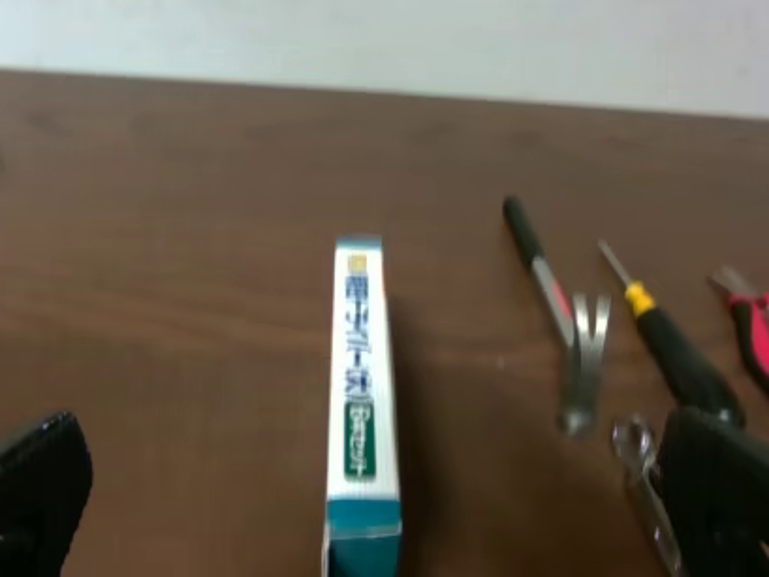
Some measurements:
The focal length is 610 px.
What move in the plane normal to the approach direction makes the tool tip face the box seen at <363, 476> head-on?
right 0.1 centimeters, down 5.5 centimeters
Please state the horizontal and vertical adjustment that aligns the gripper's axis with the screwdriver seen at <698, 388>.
right 15.4 centimeters, down 10.8 centimeters
